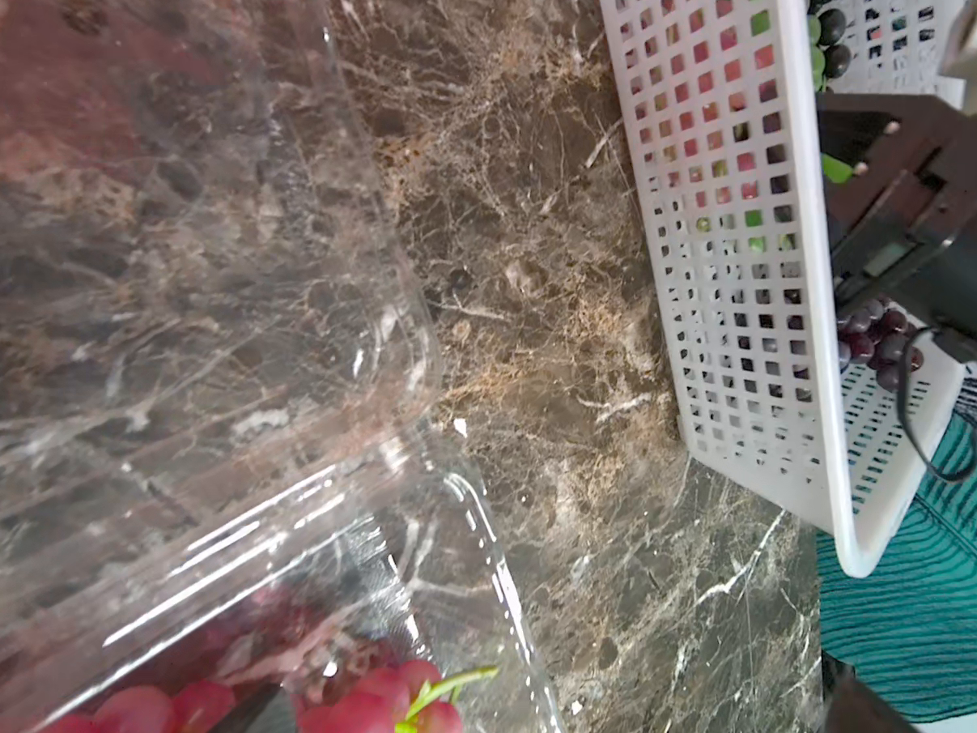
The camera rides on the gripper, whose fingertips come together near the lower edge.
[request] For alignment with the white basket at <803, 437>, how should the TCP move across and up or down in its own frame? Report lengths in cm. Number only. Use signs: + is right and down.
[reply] [10.8, 3.2]
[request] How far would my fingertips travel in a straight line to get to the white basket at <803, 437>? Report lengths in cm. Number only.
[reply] 18.2
